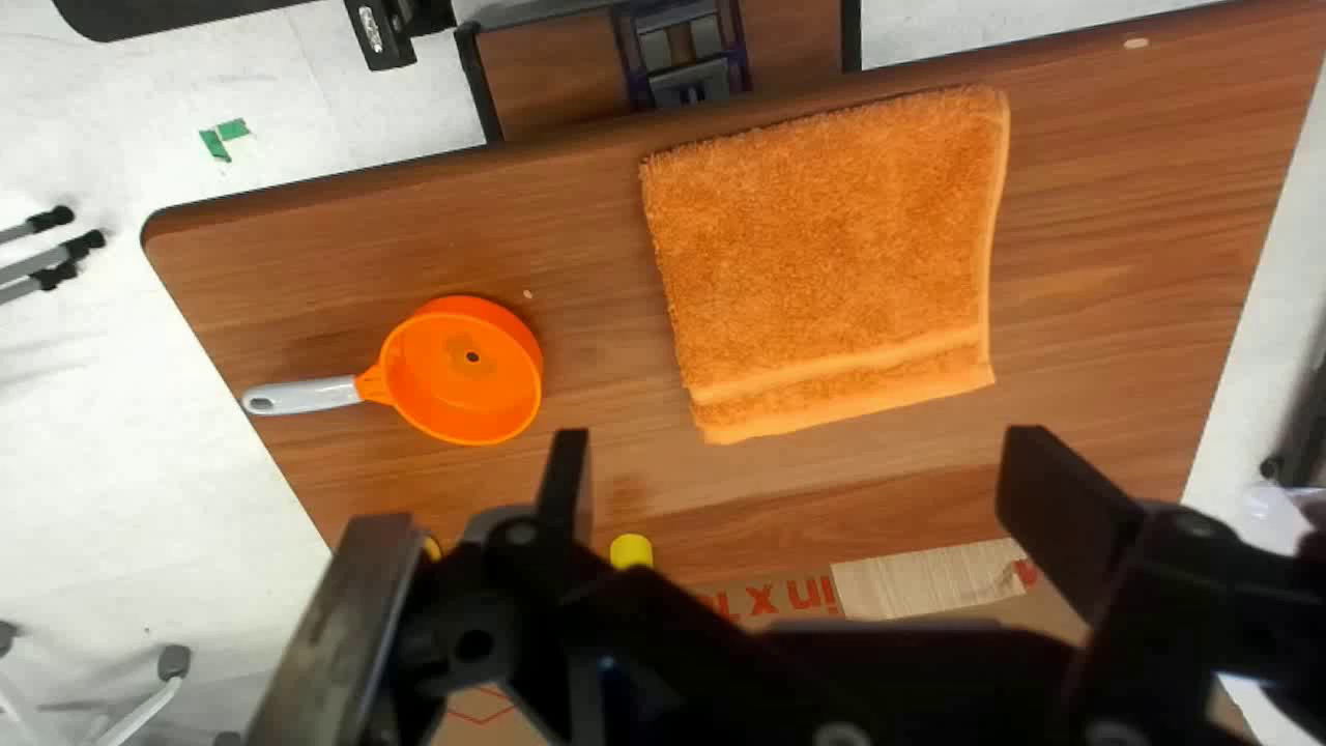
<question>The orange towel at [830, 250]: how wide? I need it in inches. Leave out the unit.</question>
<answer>7.1</answer>
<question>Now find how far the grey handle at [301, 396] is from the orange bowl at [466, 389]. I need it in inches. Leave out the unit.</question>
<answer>3.8</answer>
